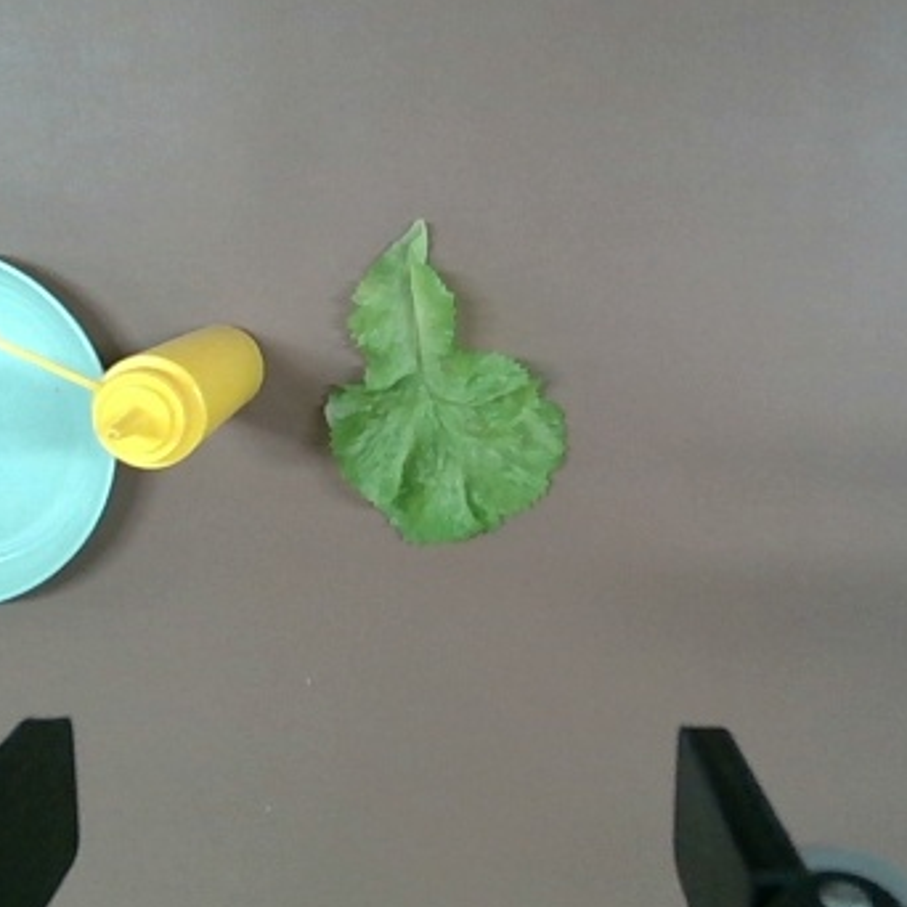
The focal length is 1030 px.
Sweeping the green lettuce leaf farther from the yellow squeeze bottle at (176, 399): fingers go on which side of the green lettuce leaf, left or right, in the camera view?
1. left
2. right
1. left
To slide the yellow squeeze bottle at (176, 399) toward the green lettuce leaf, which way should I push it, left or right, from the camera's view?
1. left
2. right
2. right
